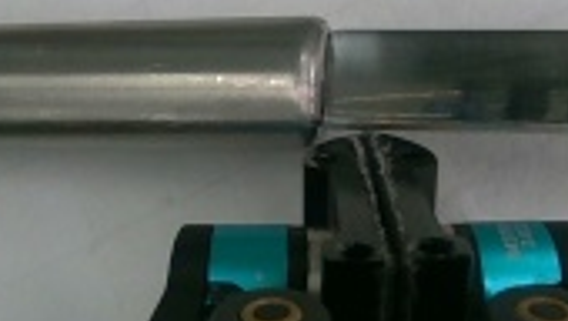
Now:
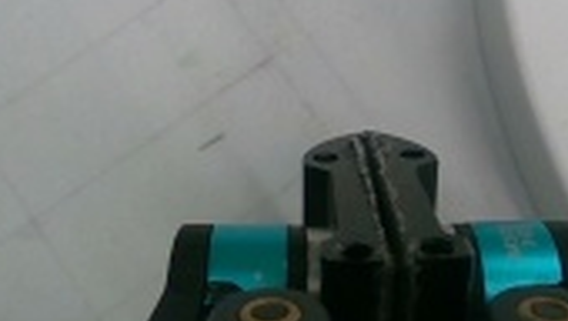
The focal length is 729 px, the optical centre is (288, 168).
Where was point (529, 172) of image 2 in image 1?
out of view
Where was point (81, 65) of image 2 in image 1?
out of view
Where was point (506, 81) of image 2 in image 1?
out of view
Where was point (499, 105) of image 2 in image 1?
out of view
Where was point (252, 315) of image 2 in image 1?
on the gripper
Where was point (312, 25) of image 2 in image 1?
out of view
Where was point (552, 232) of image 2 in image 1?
on the gripper
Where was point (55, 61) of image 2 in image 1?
out of view
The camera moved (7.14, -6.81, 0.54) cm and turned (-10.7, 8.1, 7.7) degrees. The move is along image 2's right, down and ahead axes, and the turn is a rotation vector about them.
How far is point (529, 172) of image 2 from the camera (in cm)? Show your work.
In image 1: out of view, so can't triangulate
Depth ≈ 11.7 cm
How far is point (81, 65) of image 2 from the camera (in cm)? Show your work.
In image 1: out of view, so can't triangulate
Depth ≈ 12.3 cm
